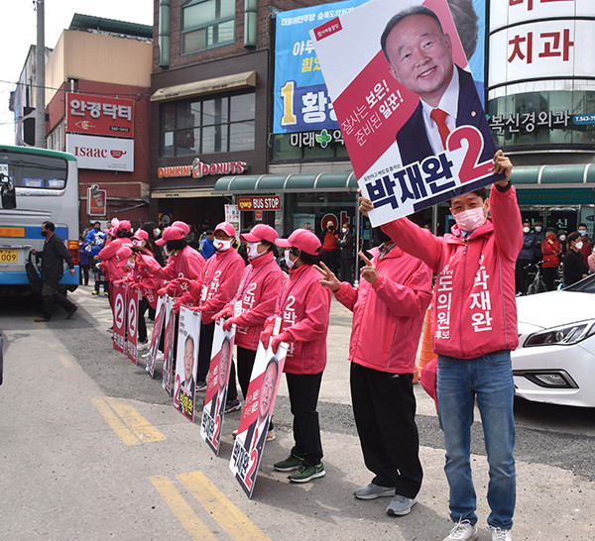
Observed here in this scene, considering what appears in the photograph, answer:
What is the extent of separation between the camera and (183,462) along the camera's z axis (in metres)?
4.73

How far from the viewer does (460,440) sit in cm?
336

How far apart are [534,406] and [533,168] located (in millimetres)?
11685

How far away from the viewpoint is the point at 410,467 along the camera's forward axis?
3.90 metres

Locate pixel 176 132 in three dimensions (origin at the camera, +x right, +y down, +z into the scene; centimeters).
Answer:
(-530, -604, 2681)

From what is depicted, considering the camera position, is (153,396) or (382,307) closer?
(382,307)

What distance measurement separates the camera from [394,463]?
3980 millimetres

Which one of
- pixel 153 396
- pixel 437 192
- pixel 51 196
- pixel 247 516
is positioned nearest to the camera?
pixel 437 192

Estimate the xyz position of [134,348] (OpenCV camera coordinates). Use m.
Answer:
(-2.21, 1.05, 8.32)

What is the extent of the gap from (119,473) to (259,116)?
20218 mm

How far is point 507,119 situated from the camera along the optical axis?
17688mm

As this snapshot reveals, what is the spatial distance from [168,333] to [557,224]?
1455cm

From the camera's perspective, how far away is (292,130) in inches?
867

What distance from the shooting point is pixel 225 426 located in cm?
568

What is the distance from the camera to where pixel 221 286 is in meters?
6.16

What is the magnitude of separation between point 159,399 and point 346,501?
307 centimetres

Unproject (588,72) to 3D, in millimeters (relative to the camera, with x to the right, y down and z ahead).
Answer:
(8029, -5457, 16953)

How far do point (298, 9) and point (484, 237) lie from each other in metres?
20.9

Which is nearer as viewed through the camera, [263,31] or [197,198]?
[263,31]

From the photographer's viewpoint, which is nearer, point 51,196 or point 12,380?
point 12,380

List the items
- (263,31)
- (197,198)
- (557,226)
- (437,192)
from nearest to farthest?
(437,192) < (557,226) < (263,31) < (197,198)

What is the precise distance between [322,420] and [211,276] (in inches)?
72.5

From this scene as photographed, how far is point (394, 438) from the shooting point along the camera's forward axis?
3928mm
